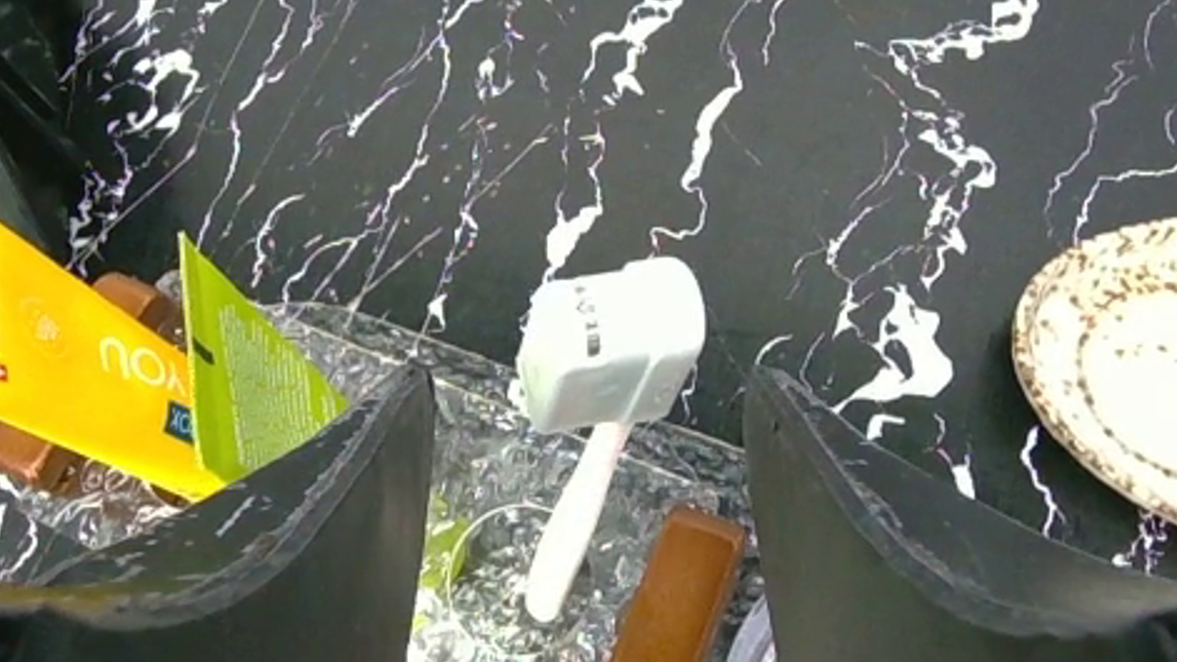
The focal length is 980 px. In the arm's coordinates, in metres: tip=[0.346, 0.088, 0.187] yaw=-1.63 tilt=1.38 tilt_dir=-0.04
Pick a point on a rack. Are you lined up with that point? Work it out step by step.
Rack: at (658, 645)
Going straight down, the gripper lands at: (592, 397)
Error right in the picture ≈ 0.004 m
Error up in the picture ≈ -0.023 m
Picture right, in the arm's axes = (cos(yaw), sin(yaw)) = (cos(-1.63), sin(-1.63)) = (-0.059, -0.998)
Picture up, in the arm's axes = (-sin(yaw), cos(yaw)) = (0.998, -0.059)
Move = error right · picture right + error up · picture up = 0.004 · (-0.059, -0.998) + (-0.023) · (0.998, -0.059) = (-0.023, -0.003) m
Target = tip + move = (0.346, 0.088) + (-0.023, -0.003) = (0.323, 0.085) m
Length of the move = √((-0.023)² + (-0.003)²) = 0.023 m
Lined up (within 0.02 m)? 0.023 ≥ 0.02, so no
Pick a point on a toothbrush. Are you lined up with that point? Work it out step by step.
Toothbrush: at (590, 485)
Going straight down, the gripper lands at: (592, 397)
Error right in the picture ≈ -0.006 m
Error up in the picture ≈ 0.001 m
Picture right, in the arm's axes = (cos(yaw), sin(yaw)) = (cos(-1.63), sin(-1.63)) = (-0.059, -0.998)
Picture up, in the arm's axes = (-sin(yaw), cos(yaw)) = (0.998, -0.059)
Move = error right · picture right + error up · picture up = -0.006 · (-0.059, -0.998) + 0.001 · (0.998, -0.059) = (0.001, 0.006) m
Target = tip + move = (0.346, 0.088) + (0.001, 0.006) = (0.347, 0.094) m
Length of the move = √(0.001² + 0.006²) = 0.006 m
Lined up (within 0.02 m)? 0.006 < 0.02, so yes
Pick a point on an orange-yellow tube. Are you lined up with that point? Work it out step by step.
Orange-yellow tube: at (61, 350)
Going straight down, the gripper lands at: (592, 397)
Error right in the picture ≈ -0.111 m
Error up in the picture ≈ 0.025 m
Picture right, in the arm's axes = (cos(yaw), sin(yaw)) = (cos(-1.63), sin(-1.63)) = (-0.059, -0.998)
Picture up, in the arm's axes = (-sin(yaw), cos(yaw)) = (0.998, -0.059)
Move = error right · picture right + error up · picture up = -0.111 · (-0.059, -0.998) + 0.025 · (0.998, -0.059) = (0.031, 0.109) m
Target = tip + move = (0.346, 0.088) + (0.031, 0.109) = (0.377, 0.197) m
Length of the move = √(0.031² + 0.109²) = 0.113 m
Lined up (within 0.02 m)? 0.113 ≥ 0.02, so no
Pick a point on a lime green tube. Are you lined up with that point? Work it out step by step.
Lime green tube: at (251, 388)
Going straight down, the gripper lands at: (592, 397)
Error right in the picture ≈ -0.064 m
Error up in the picture ≈ 0.012 m
Picture right, in the arm's axes = (cos(yaw), sin(yaw)) = (cos(-1.63), sin(-1.63)) = (-0.059, -0.998)
Picture up, in the arm's axes = (-sin(yaw), cos(yaw)) = (0.998, -0.059)
Move = error right · picture right + error up · picture up = -0.064 · (-0.059, -0.998) + 0.012 · (0.998, -0.059) = (0.016, 0.063) m
Target = tip + move = (0.346, 0.088) + (0.016, 0.063) = (0.362, 0.151) m
Length of the move = √(0.016² + 0.063²) = 0.065 m
Lined up (within 0.02 m)? 0.065 ≥ 0.02, so no
